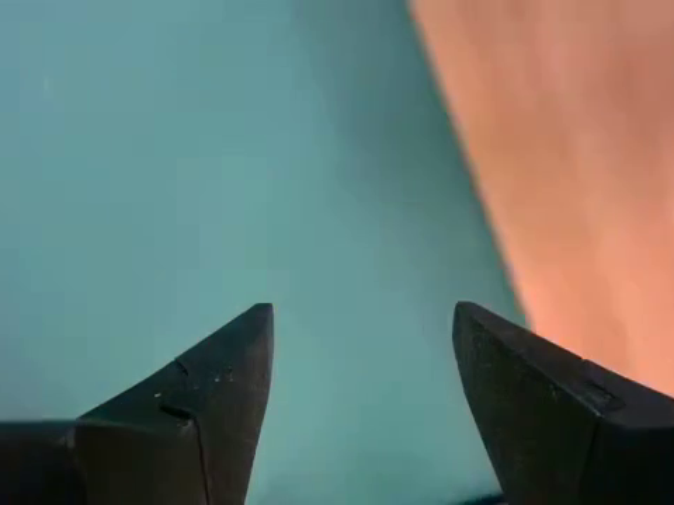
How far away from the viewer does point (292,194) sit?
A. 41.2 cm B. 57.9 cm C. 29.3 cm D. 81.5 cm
C
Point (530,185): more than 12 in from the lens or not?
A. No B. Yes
A
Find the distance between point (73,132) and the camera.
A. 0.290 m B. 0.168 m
A
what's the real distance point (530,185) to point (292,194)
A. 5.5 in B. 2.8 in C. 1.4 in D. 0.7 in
A
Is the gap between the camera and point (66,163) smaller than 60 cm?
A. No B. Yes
B
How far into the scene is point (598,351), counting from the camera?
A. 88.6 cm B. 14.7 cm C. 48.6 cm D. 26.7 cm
D
